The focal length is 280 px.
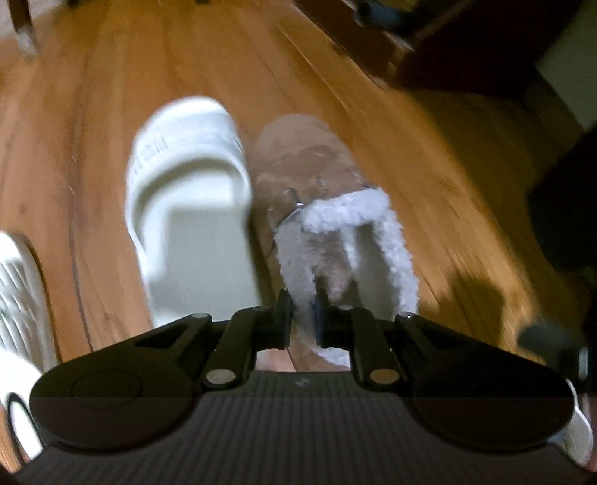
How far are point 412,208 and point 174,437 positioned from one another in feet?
1.025

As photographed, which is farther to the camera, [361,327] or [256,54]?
[256,54]

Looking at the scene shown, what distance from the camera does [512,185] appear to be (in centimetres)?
37.0

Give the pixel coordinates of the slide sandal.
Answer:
[187, 194]

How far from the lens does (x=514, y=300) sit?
29.1 centimetres

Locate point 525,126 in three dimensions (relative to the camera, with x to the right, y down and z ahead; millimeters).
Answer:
(516, -253, 452)

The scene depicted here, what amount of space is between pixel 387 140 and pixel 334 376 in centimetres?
33.6

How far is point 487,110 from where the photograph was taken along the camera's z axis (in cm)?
45.5

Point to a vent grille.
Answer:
(19, 291)

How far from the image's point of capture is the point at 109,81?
0.276 m

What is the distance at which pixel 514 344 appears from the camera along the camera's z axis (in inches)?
10.27

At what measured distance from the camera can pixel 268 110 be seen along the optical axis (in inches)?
12.20

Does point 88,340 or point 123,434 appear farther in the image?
point 88,340

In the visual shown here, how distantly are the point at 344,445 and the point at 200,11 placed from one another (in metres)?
0.657

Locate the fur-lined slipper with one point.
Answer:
(316, 194)

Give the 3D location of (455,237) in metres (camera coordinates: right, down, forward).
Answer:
(0.186, 0.003, 0.305)

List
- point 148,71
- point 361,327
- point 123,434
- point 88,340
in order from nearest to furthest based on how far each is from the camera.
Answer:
point 123,434 < point 361,327 < point 88,340 < point 148,71

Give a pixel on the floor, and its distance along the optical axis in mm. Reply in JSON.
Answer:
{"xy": [429, 167], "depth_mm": 340}

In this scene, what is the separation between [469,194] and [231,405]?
0.397 meters

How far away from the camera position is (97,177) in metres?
0.224

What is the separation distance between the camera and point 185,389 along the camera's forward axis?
52 mm
